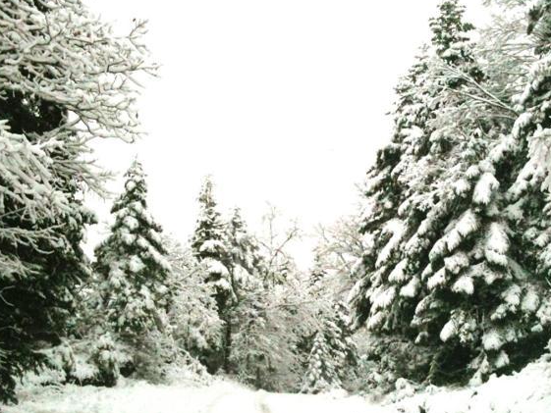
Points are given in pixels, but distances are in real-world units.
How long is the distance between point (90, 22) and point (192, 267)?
2591cm

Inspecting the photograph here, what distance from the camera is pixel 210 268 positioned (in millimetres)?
35838

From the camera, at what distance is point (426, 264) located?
15757mm

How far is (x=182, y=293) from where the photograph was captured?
28.7m

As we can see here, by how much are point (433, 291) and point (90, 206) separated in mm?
9709

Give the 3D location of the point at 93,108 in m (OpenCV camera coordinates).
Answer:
(-2.41, -1.32, 6.74)

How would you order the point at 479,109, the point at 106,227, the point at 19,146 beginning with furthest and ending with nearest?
the point at 106,227 → the point at 479,109 → the point at 19,146

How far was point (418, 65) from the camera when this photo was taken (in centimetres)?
2002

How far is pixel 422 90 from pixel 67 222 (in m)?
14.1

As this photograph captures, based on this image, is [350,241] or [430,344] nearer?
[430,344]

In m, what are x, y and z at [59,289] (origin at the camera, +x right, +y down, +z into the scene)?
(-3.75, 1.46, 8.89)

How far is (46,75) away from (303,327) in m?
31.5

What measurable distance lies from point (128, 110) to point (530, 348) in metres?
12.4

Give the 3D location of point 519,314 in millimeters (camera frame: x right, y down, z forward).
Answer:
(6566, 2916, 12660)

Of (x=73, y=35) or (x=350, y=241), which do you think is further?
(x=350, y=241)

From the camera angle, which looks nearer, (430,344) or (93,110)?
(93,110)

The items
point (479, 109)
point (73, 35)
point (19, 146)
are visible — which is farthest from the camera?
point (479, 109)

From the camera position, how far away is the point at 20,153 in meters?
5.67

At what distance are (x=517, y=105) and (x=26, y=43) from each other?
12.0m

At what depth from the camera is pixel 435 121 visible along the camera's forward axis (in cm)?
1469

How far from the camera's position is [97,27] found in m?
6.95

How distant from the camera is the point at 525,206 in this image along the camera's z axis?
13016 mm

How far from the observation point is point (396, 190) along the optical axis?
19.5 metres
